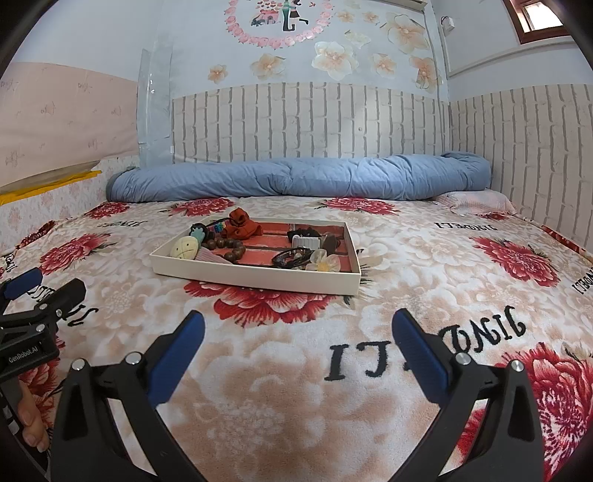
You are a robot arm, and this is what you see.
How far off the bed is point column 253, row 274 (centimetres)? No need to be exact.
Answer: 2
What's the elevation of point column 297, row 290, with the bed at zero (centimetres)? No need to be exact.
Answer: 0
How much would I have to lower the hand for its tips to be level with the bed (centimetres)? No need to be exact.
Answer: 9
